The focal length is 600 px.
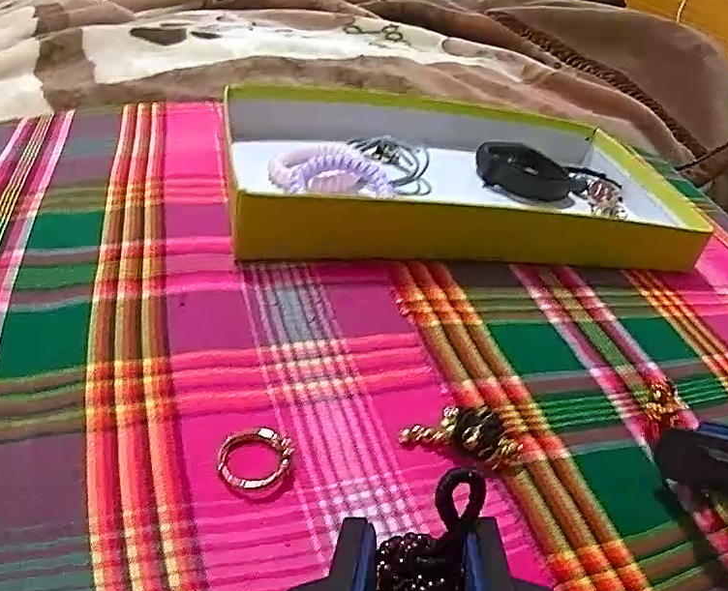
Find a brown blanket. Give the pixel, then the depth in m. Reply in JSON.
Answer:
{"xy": [141, 33], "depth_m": 0.725}

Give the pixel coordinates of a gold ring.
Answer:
[252, 457]

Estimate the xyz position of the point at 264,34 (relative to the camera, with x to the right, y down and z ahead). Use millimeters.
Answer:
(-147, -376, 788)

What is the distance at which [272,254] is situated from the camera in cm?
26.2

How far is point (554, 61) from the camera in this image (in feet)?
3.178

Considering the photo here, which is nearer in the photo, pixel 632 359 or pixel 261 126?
pixel 632 359

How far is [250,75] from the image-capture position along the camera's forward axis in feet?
2.150

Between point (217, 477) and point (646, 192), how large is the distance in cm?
34.7

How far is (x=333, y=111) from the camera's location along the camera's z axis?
1.246ft

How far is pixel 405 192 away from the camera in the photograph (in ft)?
1.107

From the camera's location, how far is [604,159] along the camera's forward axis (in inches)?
16.74

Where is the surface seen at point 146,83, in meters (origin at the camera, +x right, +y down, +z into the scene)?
(-0.241, -0.238, 0.598)

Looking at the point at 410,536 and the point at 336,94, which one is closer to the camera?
the point at 410,536

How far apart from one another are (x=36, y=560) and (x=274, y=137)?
0.297 m

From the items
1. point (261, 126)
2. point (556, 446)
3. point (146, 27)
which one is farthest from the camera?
point (146, 27)

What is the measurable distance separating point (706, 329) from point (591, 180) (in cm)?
14.2

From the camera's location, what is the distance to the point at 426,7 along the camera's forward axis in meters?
1.100

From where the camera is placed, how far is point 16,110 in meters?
0.513

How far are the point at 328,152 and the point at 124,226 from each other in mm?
131

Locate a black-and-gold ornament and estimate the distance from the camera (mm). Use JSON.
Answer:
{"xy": [473, 433], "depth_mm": 185}
